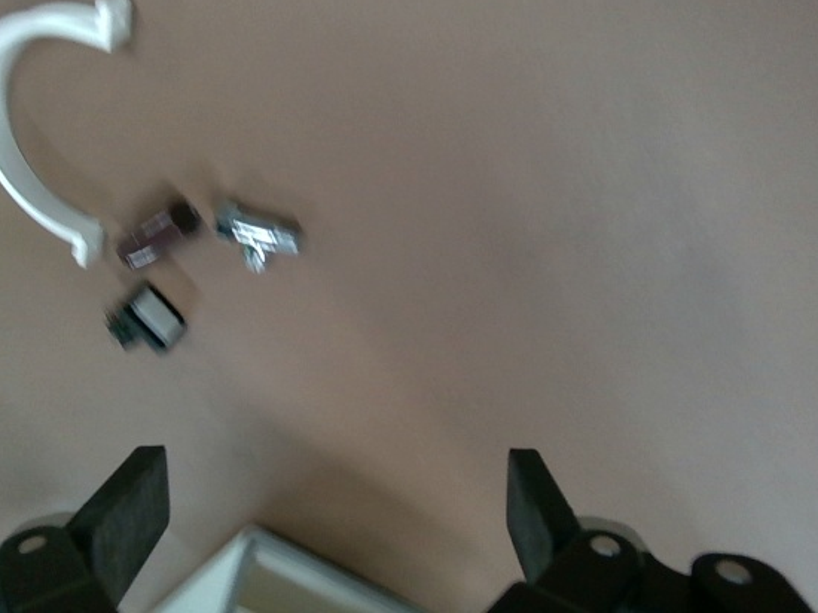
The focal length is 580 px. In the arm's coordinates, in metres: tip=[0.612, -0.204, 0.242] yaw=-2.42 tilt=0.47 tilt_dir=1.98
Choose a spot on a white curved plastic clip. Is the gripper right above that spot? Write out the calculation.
White curved plastic clip: at (98, 26)
Where the gripper would land: (412, 165)
Error right in the image ≈ -0.184 m
Error up in the image ≈ 0.090 m
Image right, in the arm's axes = (cos(yaw), sin(yaw)) = (cos(-2.42), sin(-2.42)) = (-0.751, -0.661)
Image up, in the arm's axes = (-sin(yaw), cos(yaw)) = (0.661, -0.751)
Move = error right * image right + error up * image up = -0.184 * (-0.751, -0.661) + 0.090 * (0.661, -0.751) = (0.198, 0.054) m
Goal = tip + move = (0.612, -0.204) + (0.198, 0.054) = (0.810, -0.150) m
Length of the move = sqrt(0.198^2 + 0.054^2) = 0.205 m
Lined up (within 0.02 m)? 0.205 >= 0.02, so no
